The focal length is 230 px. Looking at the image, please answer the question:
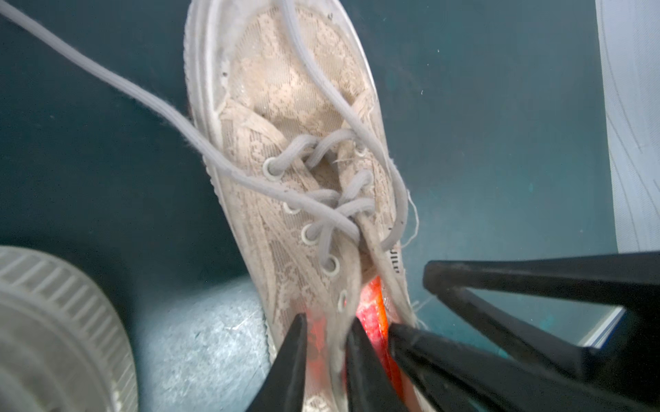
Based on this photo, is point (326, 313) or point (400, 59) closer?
point (326, 313)

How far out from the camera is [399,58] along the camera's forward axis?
17.3 centimetres

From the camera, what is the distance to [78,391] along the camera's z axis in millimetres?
83

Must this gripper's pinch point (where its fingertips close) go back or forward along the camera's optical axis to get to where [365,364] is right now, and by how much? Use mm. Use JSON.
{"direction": "back", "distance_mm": 23}

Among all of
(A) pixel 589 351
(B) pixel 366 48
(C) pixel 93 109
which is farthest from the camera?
(B) pixel 366 48

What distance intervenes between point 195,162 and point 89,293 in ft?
0.225

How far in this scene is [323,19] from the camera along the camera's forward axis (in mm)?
105

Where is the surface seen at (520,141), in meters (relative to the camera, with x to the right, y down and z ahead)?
(0.199, -0.058, 0.239)

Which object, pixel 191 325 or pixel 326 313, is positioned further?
pixel 191 325

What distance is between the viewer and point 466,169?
0.206m

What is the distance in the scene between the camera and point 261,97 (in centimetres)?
10.0

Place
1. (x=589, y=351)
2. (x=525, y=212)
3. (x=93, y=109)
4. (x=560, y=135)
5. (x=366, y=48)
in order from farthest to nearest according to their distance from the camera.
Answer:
(x=560, y=135), (x=525, y=212), (x=366, y=48), (x=93, y=109), (x=589, y=351)

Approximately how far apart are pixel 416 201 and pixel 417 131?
0.170ft

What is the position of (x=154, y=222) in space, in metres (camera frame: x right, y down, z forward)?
(-0.086, 0.010, 0.115)

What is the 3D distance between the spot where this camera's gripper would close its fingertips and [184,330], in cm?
8.1

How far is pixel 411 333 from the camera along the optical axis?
0.309ft

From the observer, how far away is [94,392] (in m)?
0.088

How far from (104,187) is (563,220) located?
1.405ft

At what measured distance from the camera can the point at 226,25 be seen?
3.62 inches

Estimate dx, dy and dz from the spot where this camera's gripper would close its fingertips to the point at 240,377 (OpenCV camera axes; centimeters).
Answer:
(-5.1, 4.5, 3.8)

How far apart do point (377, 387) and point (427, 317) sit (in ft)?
0.494

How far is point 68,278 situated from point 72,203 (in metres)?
0.031

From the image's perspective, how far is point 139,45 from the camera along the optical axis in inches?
4.34

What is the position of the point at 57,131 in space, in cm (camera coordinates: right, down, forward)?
(-11.7, -2.9, 10.0)

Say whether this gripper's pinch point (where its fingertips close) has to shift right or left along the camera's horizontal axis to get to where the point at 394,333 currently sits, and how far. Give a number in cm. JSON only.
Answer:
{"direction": "right", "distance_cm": 2.8}

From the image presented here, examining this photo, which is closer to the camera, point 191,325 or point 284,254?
point 284,254

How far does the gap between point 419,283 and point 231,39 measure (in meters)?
0.192
